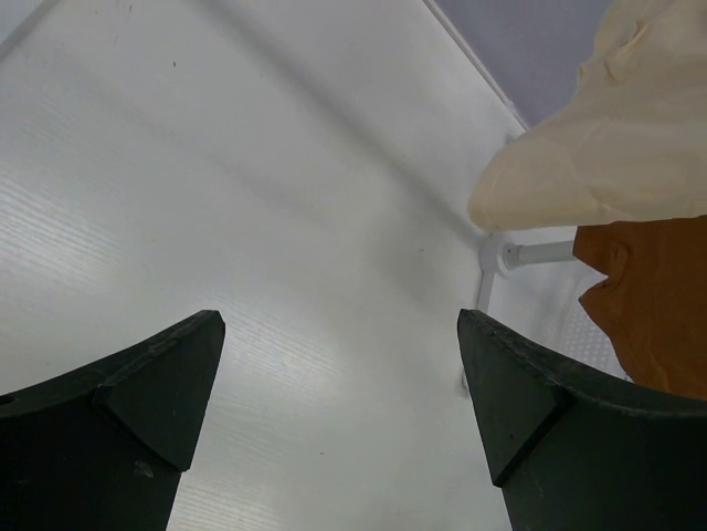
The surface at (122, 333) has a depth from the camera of 31.5 cm.
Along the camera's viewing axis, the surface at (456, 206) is 54.3 cm out.
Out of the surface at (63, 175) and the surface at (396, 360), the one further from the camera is the surface at (396, 360).
